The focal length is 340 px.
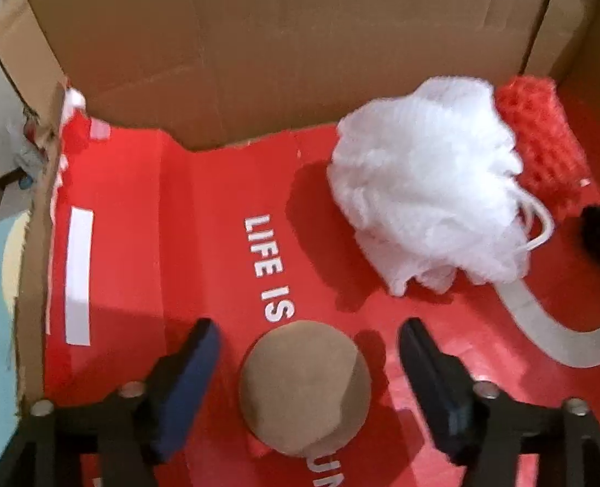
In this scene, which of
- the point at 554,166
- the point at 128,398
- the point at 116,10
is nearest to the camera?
the point at 128,398

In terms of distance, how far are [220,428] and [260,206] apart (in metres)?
0.11

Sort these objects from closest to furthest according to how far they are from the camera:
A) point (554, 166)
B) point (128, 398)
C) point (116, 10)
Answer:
point (128, 398) < point (116, 10) < point (554, 166)

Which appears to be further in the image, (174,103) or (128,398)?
(174,103)

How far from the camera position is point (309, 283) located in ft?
0.50

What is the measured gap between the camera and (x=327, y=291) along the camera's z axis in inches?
5.85

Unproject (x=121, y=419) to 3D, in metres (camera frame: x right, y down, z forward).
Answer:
(-0.044, 0.043, 0.065)

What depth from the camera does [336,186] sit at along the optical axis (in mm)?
130

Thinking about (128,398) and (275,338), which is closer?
(128,398)

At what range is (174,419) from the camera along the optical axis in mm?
74

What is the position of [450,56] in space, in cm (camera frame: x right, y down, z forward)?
(9.0, -11.2, 16.4)

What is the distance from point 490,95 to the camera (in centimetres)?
11.3

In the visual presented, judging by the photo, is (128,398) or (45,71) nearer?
(128,398)

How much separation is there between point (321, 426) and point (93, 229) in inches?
4.83

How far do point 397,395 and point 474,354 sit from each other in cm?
4.1

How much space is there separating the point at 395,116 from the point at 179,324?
117 millimetres

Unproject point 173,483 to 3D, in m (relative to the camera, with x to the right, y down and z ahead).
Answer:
(-0.047, 0.089, 0.094)

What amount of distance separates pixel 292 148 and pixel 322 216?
49mm

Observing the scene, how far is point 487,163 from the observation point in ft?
0.34

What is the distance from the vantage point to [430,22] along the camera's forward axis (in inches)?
5.59

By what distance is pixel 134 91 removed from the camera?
139 millimetres

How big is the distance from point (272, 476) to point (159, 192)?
13.6 centimetres

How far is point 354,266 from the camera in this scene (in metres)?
0.15
